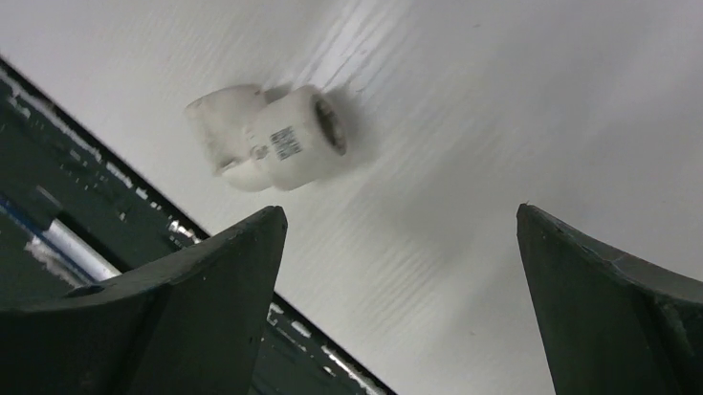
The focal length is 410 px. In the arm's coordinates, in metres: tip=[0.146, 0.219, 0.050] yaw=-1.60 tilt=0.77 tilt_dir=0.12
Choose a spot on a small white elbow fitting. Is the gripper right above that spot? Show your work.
Small white elbow fitting: pixel (274, 143)
Where the gripper would land: (413, 191)
Error right in the image ~ -0.050 m
Error up in the image ~ 0.025 m
Image right, in the arm's axes = (cos(yaw), sin(yaw)) = (cos(-1.60), sin(-1.60)) = (-0.029, -1.000)
Image up, in the arm's axes = (-sin(yaw), cos(yaw)) = (1.000, -0.029)
Move = error right * image right + error up * image up = -0.050 * (-0.029, -1.000) + 0.025 * (1.000, -0.029) = (0.026, 0.049) m
Target = tip + move = (0.146, 0.219) + (0.026, 0.049) = (0.172, 0.268) m
Distance to move = sqrt(0.026**2 + 0.049**2) = 0.055 m
Lined up (within 0.02 m)? 0.055 >= 0.02, so no
